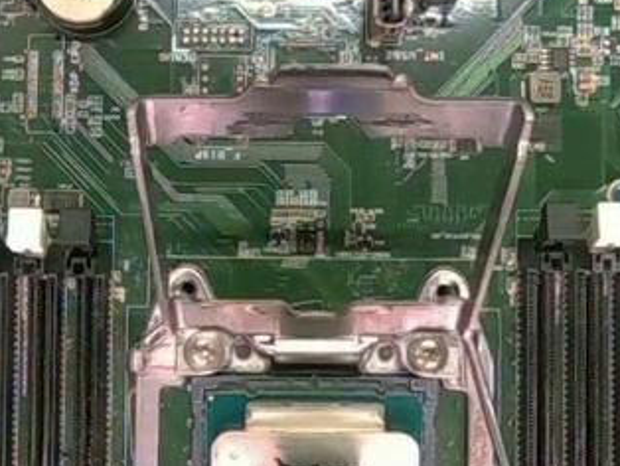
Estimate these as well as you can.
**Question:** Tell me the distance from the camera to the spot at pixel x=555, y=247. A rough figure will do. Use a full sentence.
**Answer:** From the lens, the spot at pixel x=555, y=247 is about 16 cm away.

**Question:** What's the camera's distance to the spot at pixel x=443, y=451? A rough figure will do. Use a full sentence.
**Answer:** Looking through the camera, the spot at pixel x=443, y=451 is about 17 cm away.

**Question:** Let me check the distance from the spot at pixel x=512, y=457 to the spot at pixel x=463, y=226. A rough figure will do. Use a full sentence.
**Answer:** As the crow flies, the spot at pixel x=512, y=457 to the spot at pixel x=463, y=226 is 5 cm.

